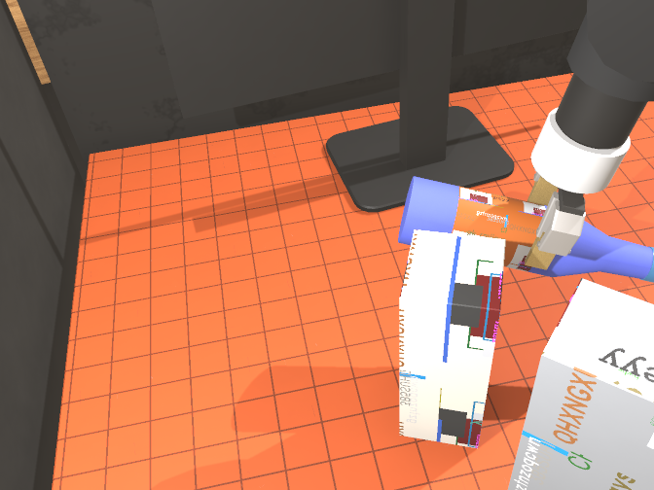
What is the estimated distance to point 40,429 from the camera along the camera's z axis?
685 millimetres

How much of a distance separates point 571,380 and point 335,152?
24.88 inches

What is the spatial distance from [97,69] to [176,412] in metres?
0.48

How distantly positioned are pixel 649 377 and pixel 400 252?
1.584 ft

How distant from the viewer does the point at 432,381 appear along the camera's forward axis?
54.5 centimetres

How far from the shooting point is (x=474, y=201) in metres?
0.56

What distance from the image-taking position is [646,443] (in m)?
0.32

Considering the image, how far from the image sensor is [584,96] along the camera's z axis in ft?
1.51

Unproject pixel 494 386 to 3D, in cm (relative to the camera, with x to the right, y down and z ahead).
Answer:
(16.3, 13.7, 64.7)

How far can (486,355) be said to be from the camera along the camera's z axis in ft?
1.65

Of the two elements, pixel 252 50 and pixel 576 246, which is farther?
pixel 252 50

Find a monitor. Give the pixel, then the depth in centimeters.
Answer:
(355, 46), 76.3 centimeters

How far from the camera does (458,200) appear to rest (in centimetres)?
56.2

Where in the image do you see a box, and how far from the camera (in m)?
(448, 334), 0.498 m

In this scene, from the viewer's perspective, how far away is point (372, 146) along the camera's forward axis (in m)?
0.92

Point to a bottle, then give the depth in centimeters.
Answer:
[521, 232], 55.5 centimeters

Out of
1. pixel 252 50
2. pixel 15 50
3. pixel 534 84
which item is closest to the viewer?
pixel 252 50

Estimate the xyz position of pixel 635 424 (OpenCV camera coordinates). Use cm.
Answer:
(14.8, 8.6, 31.7)

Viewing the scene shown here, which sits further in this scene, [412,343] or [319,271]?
[319,271]

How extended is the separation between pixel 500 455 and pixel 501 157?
0.42 m
